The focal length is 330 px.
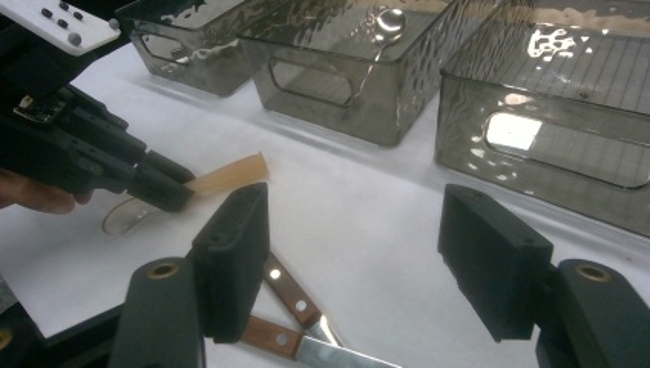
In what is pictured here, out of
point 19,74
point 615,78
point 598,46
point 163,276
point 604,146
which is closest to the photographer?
point 163,276

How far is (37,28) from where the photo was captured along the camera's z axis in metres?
0.157

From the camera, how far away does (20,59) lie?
0.165 m

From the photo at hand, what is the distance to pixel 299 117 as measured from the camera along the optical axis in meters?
0.314

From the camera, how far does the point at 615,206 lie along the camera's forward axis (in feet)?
0.614

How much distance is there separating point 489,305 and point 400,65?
0.181 meters

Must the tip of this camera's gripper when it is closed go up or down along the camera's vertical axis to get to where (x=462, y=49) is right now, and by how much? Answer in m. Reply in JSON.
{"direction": "up", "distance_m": 0.095}

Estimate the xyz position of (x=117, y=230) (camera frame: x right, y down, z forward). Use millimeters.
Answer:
(-162, 36, 258)

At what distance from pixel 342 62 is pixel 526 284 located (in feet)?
0.655

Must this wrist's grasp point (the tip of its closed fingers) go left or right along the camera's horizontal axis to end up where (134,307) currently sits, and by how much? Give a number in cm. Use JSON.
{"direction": "left", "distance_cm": 4.2}

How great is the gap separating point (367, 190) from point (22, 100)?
0.706 feet

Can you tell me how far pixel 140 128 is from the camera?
1.149ft

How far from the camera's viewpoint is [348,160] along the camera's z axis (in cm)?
27.3

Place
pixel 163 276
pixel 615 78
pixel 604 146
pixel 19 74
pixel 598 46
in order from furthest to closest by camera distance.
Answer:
pixel 598 46, pixel 615 78, pixel 604 146, pixel 19 74, pixel 163 276

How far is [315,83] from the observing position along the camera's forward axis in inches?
11.68

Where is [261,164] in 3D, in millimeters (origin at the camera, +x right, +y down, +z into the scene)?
(-52, -16, 274)

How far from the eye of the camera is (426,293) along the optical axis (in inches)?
7.50

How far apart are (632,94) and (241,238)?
35.0 centimetres

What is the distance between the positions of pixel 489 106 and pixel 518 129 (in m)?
0.037

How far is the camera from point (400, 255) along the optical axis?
20.9 cm

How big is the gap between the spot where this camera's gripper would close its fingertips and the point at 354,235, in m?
0.116

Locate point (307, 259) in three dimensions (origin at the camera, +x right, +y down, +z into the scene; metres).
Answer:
(-0.011, 0.049, 0.217)

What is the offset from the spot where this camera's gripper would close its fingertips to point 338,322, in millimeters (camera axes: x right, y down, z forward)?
(-1, 71, 75)

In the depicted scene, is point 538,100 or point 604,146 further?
point 604,146

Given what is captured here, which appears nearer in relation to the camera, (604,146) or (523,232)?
(523,232)

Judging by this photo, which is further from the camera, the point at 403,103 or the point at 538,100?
the point at 403,103

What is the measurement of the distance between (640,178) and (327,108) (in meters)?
0.217
